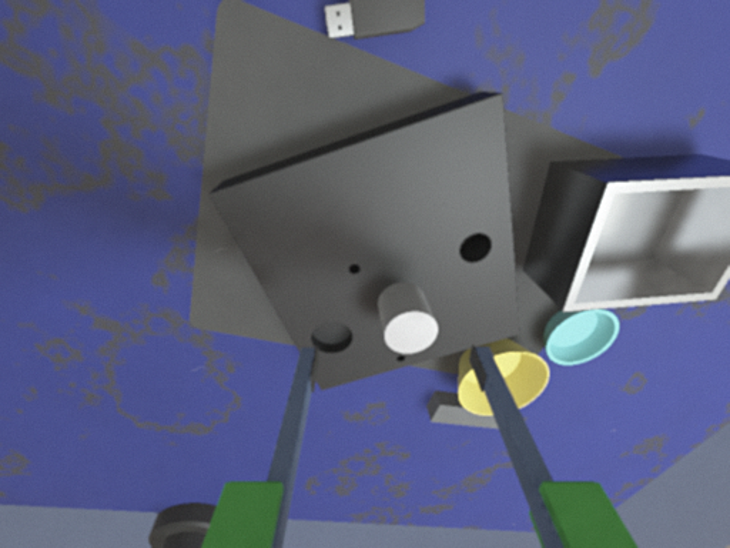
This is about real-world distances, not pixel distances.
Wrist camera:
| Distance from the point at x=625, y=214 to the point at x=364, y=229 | 0.18 m |
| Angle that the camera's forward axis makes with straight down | 31 deg |
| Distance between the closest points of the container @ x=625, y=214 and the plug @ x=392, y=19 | 0.11 m |
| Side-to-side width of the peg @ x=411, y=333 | 0.03 m |
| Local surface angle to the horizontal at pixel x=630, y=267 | 88 deg |
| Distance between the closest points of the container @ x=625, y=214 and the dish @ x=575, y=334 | 0.03 m |
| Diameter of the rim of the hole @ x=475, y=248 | 0.02 m |
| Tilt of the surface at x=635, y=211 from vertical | 90 deg |
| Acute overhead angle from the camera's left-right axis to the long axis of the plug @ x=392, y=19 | 7 deg |
